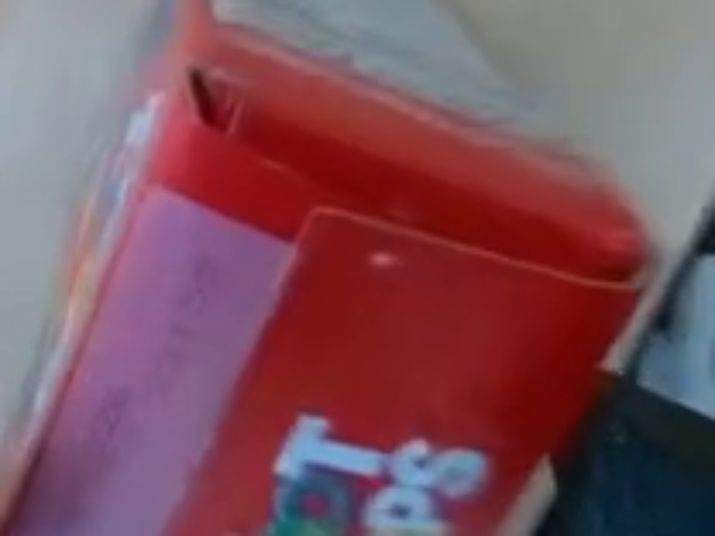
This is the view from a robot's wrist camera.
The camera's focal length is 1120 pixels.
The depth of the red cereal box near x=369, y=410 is 98 millimeters.
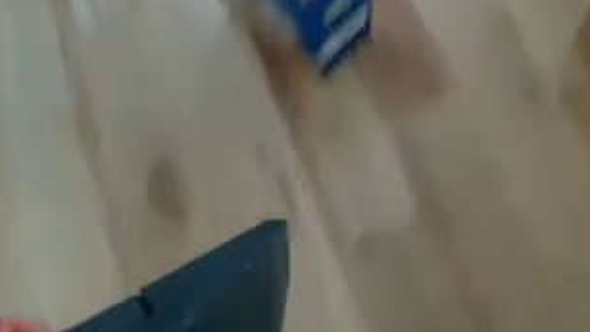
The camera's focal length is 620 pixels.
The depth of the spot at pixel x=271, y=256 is 96 millimeters.
